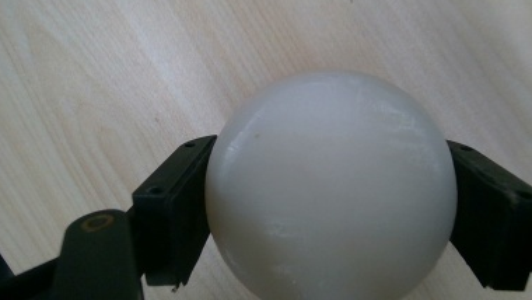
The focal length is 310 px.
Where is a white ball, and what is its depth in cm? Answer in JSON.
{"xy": [332, 194], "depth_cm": 7.1}
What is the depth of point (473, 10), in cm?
11.9
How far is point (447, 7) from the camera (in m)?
0.119
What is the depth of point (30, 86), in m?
0.129
